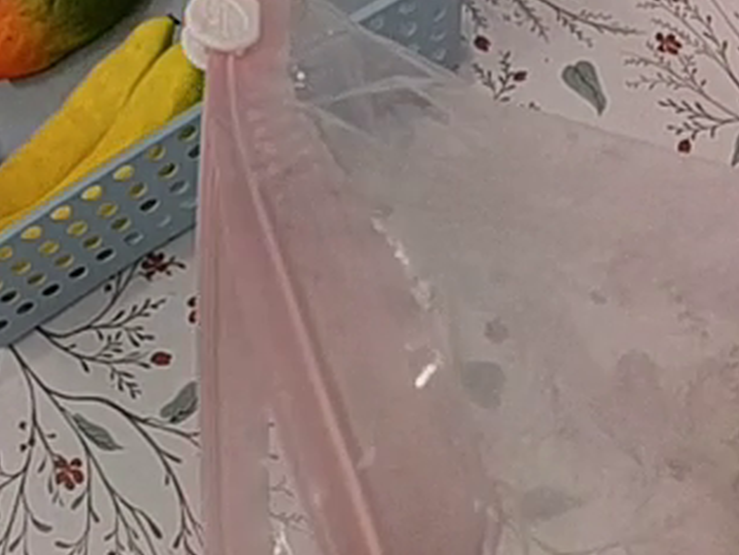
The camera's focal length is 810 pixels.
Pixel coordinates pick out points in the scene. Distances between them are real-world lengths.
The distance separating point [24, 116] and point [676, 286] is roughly 0.341 m.
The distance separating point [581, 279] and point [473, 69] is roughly 0.135 m.
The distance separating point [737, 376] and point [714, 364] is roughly 0.011 m.
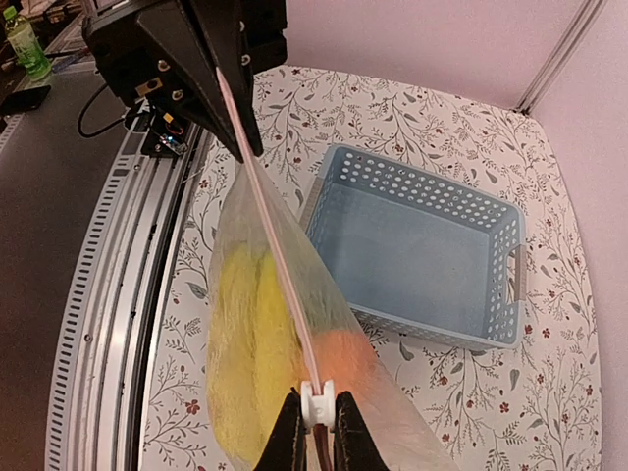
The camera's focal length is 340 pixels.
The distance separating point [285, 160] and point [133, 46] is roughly 0.398 m.
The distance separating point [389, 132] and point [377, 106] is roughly 0.070 m.
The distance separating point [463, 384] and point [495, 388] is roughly 0.053 m.
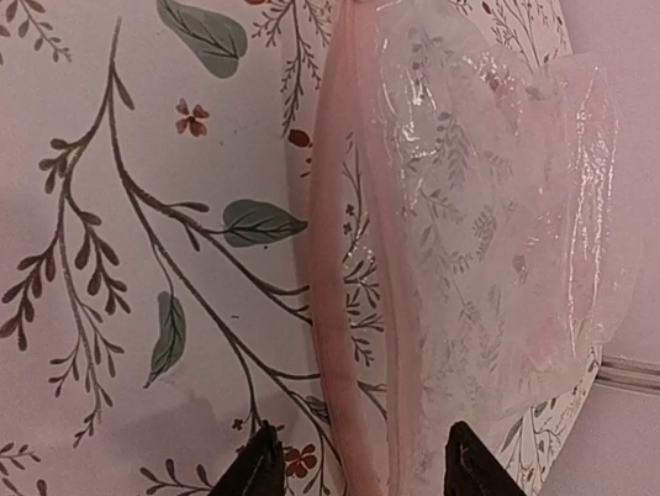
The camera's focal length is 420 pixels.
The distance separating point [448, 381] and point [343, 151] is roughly 0.132 m.
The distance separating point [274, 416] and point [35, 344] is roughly 0.081 m.
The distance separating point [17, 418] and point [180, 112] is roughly 0.095 m.
